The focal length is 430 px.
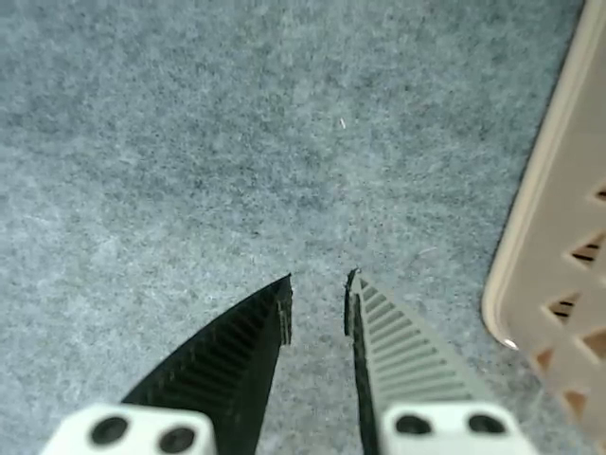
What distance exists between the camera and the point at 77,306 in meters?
0.146

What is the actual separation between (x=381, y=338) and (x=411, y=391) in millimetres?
18

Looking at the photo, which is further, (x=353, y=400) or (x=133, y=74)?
(x=353, y=400)

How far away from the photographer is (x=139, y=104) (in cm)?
12.5

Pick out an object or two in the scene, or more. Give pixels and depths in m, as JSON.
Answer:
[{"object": "basket wall", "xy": [559, 257], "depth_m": 0.108}]

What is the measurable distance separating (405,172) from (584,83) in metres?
0.051

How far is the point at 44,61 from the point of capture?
123mm

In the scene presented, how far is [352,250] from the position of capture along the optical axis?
13.6 cm

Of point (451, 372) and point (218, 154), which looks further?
point (218, 154)

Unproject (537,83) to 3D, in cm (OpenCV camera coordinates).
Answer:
(6.6, -4.0, 12.0)

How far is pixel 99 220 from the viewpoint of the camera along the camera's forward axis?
0.136 metres

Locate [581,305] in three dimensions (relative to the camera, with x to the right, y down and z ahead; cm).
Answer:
(6.2, 1.7, 9.6)

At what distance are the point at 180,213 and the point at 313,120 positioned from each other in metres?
0.050

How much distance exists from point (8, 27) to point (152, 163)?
0.178 ft

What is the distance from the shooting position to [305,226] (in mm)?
134

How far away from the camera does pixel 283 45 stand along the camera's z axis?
11.9 centimetres

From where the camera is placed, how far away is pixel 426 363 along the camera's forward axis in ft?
0.302
